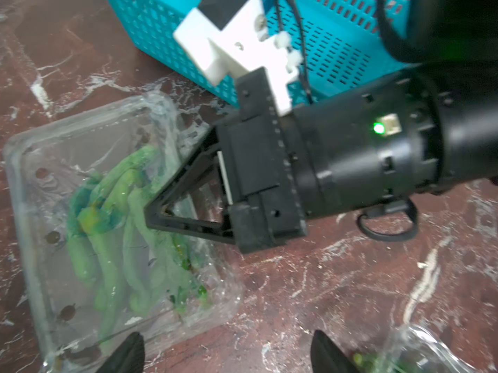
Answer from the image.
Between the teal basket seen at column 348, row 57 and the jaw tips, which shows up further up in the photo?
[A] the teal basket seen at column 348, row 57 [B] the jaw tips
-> [A] the teal basket seen at column 348, row 57
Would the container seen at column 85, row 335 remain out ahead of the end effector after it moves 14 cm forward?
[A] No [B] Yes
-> [A] No
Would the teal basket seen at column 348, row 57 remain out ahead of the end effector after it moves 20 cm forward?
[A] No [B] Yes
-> [B] Yes
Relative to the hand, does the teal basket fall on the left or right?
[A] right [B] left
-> [A] right
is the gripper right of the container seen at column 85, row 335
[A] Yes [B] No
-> [A] Yes
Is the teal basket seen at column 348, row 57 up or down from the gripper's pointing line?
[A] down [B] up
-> [B] up
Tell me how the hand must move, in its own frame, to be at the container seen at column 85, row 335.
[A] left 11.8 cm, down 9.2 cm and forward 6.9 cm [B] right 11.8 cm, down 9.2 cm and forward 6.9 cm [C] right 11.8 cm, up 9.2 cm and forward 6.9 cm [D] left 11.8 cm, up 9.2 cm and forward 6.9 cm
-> [A] left 11.8 cm, down 9.2 cm and forward 6.9 cm
